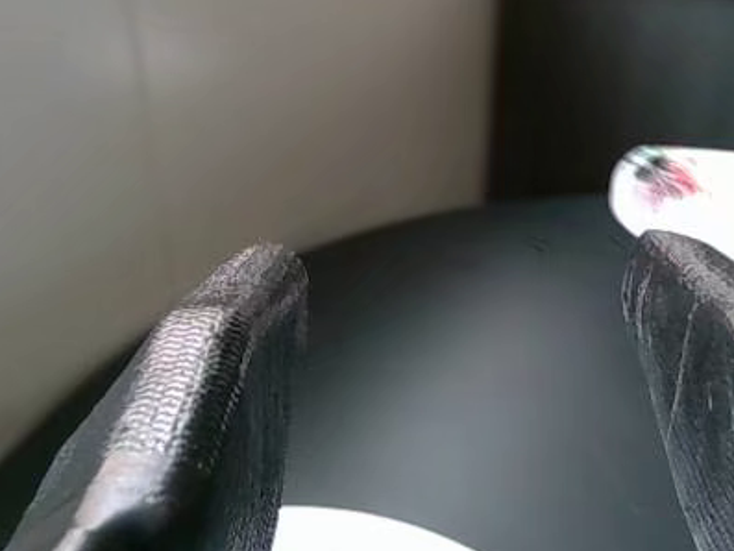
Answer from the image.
Which sits closer to the camera, point (134,379) or point (2,413), in this frame?
A: point (2,413) B: point (134,379)
Answer: B
Checking: how far is point (158,34) from point (82,6)?
A: 3.7cm B: 1.3cm C: 6.4cm D: 2.2cm
Answer: A
Determine the distance from point (476,542) to point (2,413).
A: 20.1cm B: 28.1cm
Answer: A
Tell me the distance from the viewpoint to point (158,34).
A: 47.5cm B: 32.2cm
Answer: B
What's the z-distance of point (453,424) from the camera?
A: 20.7cm B: 47.1cm C: 31.2cm
Answer: C
Is point (154,426) more remote from the camera than point (476,542)?
A: Yes B: No
Answer: B
